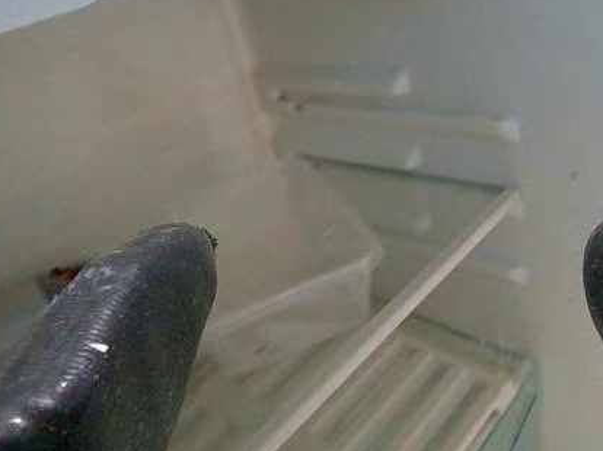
**Question:** In this picture, how far from the camera is the surface at (510, 416)?
**Answer:** Approximately 482 mm.

**Question:** In this picture, how far from the camera is the surface at (99, 373)?
**Answer:** Approximately 64 mm.

**Question:** In this picture, how far from the camera is the surface at (599, 28)?
**Answer:** Approximately 324 mm.

**Question:** In this picture, how far from the camera is the surface at (143, 409)?
**Answer:** Approximately 74 mm.

**Question:** In this picture, how far from the camera is the surface at (229, 325)?
**Answer:** Approximately 318 mm.

